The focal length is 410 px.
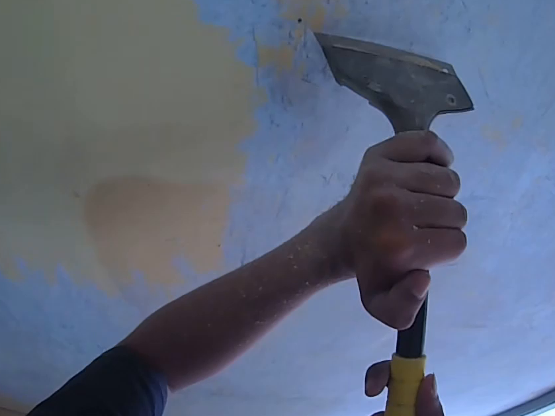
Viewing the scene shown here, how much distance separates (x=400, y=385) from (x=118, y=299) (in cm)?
42.3

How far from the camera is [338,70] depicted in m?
0.24

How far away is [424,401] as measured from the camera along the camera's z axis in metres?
0.22

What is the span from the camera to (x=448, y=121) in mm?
299

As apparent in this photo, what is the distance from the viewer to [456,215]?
0.22 meters

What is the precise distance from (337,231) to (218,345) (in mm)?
141

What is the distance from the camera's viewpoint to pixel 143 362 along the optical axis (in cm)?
31.9

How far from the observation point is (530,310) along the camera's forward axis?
1.929 feet

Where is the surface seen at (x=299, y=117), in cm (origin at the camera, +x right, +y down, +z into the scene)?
(1.7, -6.8, 29.9)

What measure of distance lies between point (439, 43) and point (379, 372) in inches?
8.71

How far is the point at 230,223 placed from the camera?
0.40 meters

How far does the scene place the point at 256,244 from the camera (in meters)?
0.43

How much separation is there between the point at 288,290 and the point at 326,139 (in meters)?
0.12

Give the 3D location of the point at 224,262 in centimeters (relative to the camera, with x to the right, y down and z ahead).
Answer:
(-5.8, 6.0, 44.5)

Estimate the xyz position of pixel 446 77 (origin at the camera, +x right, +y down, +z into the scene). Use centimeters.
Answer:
(11.6, -9.1, 25.2)

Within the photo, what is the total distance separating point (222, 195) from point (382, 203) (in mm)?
183

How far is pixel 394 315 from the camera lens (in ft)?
0.70
